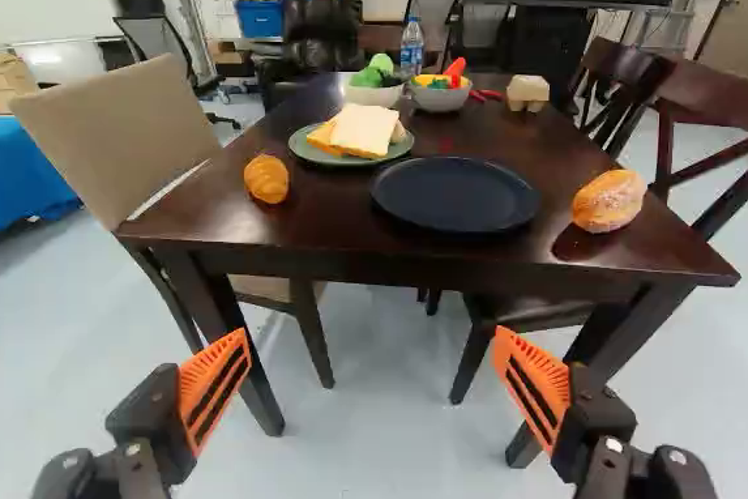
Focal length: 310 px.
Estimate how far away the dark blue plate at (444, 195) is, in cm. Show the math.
Actual span ~ 24.5 cm
Endpoints: (371, 191), (537, 201)
Span in pixels = sqrt((537 - 371)**2 + (201 - 191)**2) = 166 px
Depth = focal length * actual span / span in pixels = 310 * 24.5 / 166 = 45.8 cm
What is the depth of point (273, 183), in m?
0.47
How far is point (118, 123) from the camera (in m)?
0.66
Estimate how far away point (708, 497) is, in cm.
8.7
